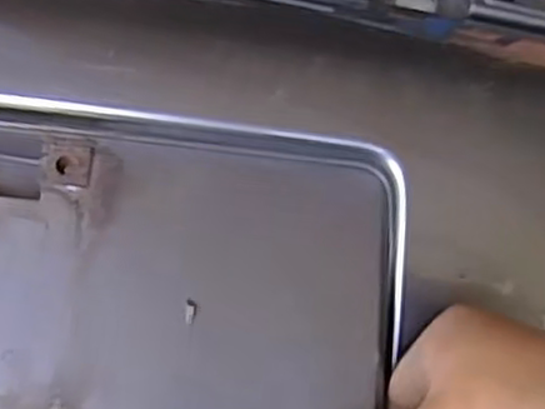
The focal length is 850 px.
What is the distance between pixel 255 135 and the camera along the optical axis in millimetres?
350

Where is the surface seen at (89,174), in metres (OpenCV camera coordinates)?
(-0.074, -0.012, 0.342)

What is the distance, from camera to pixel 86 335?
0.330 metres

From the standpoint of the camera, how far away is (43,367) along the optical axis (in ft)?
1.069

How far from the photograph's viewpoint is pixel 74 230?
0.337 meters

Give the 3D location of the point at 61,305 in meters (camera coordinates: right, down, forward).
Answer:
(-0.081, 0.038, 0.331)

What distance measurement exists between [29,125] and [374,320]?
160mm

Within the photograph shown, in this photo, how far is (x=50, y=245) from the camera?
1.099 ft

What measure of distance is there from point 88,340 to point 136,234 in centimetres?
4.4

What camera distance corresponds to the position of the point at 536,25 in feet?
1.433

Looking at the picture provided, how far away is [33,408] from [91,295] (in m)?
0.045

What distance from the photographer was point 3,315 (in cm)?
32.8

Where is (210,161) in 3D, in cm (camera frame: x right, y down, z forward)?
(-2.5, -1.8, 34.8)

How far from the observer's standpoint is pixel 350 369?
33.9 centimetres

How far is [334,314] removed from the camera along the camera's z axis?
344 mm
